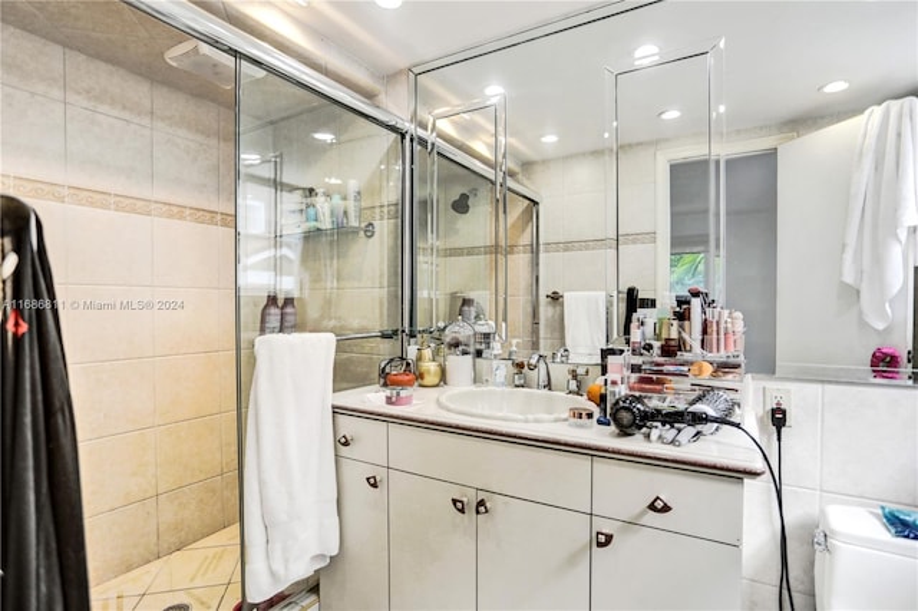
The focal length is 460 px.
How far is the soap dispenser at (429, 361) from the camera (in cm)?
194.8
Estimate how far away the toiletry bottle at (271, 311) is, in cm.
157.4
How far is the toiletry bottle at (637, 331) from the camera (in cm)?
152.3
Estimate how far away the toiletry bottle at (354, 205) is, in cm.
199.5
